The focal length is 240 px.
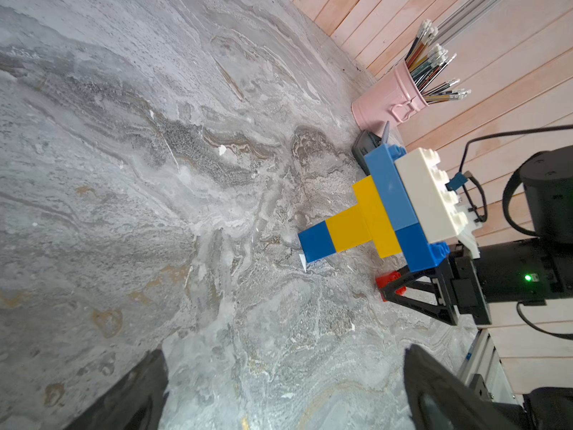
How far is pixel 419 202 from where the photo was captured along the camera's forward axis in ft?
0.549

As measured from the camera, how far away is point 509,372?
579mm

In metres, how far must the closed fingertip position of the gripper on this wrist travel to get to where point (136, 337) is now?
0.097

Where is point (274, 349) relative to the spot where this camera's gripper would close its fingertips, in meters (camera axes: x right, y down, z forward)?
(-0.009, 0.049, 0.098)

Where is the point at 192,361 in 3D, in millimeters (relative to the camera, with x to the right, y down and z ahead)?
(-60, 87, 151)

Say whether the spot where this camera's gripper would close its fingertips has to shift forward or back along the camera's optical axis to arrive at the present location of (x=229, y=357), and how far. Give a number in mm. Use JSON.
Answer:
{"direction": "forward", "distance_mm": 72}

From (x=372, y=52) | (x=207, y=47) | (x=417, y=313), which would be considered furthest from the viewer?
(x=372, y=52)

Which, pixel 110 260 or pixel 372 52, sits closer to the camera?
pixel 110 260

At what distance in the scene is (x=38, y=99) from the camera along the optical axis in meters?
0.147

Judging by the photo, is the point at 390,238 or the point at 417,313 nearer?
the point at 390,238

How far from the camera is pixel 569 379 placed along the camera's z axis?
516 mm

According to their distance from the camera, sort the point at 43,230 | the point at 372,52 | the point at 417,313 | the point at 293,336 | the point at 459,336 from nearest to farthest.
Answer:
1. the point at 43,230
2. the point at 293,336
3. the point at 417,313
4. the point at 459,336
5. the point at 372,52

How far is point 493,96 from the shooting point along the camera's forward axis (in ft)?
1.947

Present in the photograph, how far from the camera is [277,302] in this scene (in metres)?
0.210

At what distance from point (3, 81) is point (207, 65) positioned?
0.161 metres

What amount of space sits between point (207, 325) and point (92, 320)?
0.065m

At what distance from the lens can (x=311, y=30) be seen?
497mm

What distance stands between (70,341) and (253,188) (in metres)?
0.164

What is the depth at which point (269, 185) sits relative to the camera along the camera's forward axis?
256mm

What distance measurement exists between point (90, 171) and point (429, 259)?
0.231 meters

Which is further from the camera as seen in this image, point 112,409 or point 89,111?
point 89,111

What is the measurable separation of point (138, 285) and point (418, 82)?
0.499 m

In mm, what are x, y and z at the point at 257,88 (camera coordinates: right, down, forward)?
(-37, -147, 302)

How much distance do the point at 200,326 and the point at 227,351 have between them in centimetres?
2.6

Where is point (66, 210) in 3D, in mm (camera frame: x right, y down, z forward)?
(-125, -3, 136)

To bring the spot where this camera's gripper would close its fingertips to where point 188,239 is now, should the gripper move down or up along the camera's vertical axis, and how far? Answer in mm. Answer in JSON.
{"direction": "up", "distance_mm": 35}

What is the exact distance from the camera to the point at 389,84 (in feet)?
1.434
